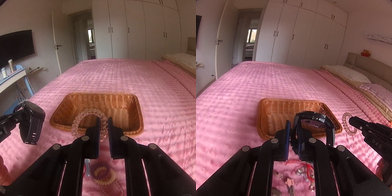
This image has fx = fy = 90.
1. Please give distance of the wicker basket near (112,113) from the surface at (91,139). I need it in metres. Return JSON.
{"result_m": 0.286}
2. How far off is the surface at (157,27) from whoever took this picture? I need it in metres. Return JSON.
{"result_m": 1.251}
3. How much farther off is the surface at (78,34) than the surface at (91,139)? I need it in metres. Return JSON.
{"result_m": 3.133}
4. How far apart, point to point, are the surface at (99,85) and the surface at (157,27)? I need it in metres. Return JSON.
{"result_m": 2.047}
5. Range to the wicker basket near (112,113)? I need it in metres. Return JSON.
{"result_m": 0.352}
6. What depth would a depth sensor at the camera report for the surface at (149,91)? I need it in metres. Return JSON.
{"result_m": 0.464}
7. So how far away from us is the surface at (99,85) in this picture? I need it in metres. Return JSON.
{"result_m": 0.574}
